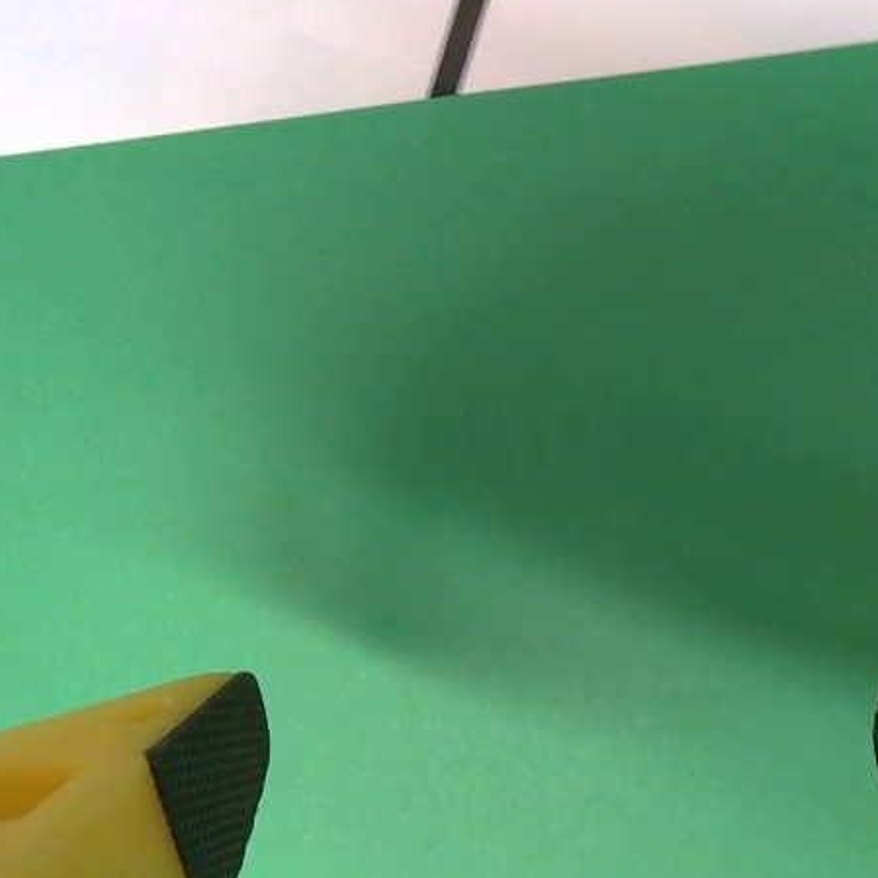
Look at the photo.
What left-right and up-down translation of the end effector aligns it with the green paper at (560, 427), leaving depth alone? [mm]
1 millimetre left, then 24 millimetres up

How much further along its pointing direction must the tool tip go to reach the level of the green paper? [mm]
approximately 29 millimetres

